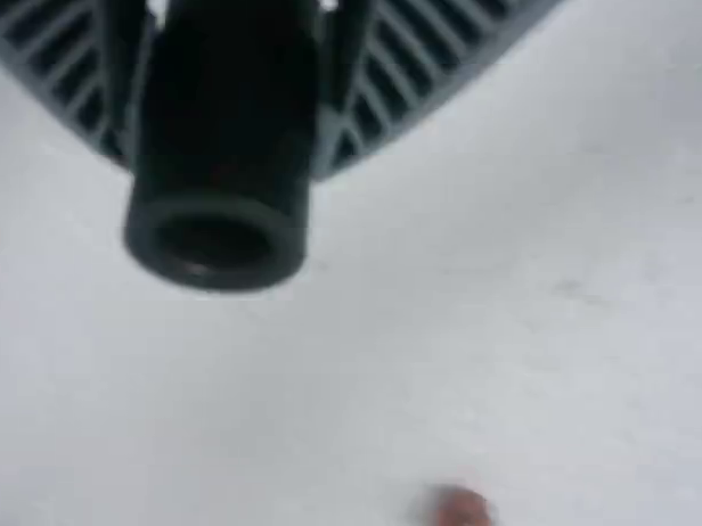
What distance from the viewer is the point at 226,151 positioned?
78 millimetres

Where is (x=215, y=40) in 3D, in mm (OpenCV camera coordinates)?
(-22, -36, 84)

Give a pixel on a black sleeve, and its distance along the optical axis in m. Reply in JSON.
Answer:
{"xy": [215, 208], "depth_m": 0.079}

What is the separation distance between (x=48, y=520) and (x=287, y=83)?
25.9 cm

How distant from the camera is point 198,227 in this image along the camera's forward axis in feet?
0.298

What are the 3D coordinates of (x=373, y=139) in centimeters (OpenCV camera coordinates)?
(0.4, -2.2, 9.1)

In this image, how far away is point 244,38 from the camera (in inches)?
3.33

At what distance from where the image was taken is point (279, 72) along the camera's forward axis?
8.5 centimetres

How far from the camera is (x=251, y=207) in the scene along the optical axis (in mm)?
78

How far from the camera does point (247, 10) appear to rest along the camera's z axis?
8.6 cm

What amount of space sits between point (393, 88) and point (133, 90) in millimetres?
44

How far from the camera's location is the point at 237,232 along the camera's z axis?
0.296 feet

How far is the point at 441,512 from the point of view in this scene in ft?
0.724
